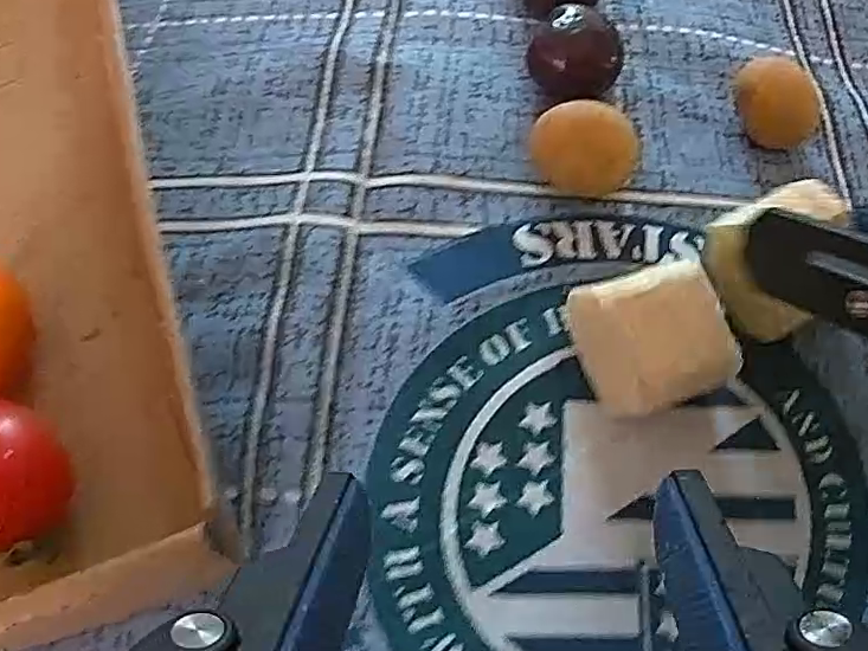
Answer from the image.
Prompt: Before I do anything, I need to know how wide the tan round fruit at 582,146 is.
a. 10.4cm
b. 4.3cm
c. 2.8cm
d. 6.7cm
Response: c.

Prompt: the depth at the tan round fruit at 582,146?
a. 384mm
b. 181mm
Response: b.

